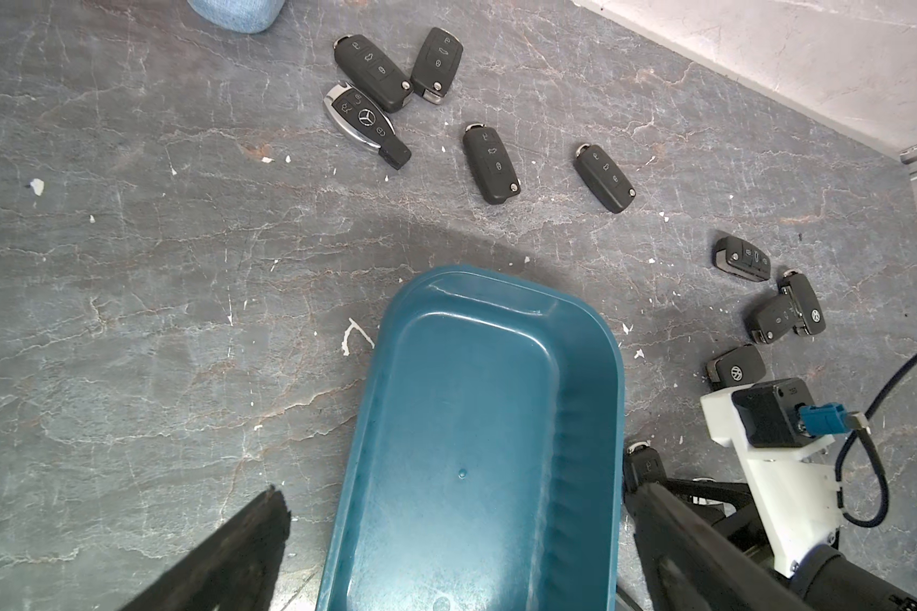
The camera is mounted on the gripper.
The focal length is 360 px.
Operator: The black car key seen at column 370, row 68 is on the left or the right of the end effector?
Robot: That's left.
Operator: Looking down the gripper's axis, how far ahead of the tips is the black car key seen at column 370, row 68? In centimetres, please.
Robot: Approximately 27.5 centimetres.
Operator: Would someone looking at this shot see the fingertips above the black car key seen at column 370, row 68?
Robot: No.
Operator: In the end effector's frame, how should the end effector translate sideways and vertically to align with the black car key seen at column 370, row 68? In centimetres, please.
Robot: The gripper should go 7.2 centimetres left and 11.8 centimetres up.
